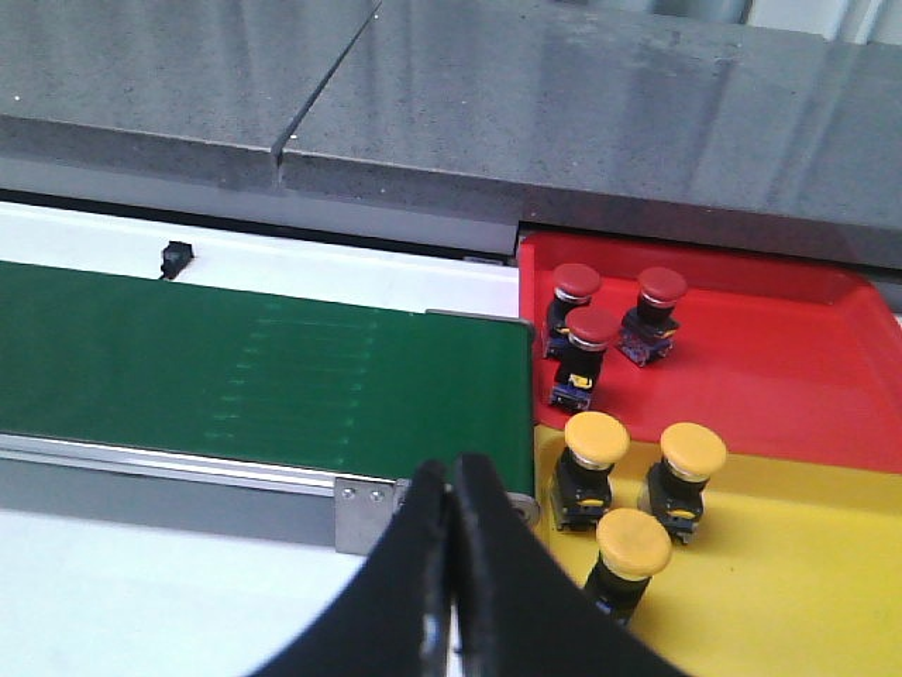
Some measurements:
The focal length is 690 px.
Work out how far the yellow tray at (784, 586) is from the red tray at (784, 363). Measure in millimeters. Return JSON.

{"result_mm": 220}

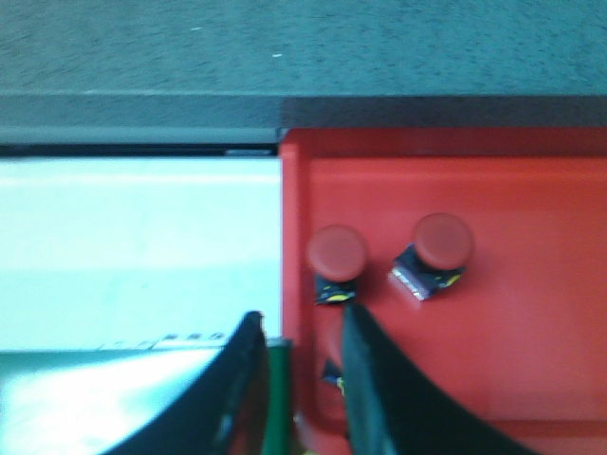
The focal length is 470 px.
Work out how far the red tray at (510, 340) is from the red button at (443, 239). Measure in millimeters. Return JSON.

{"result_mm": 107}

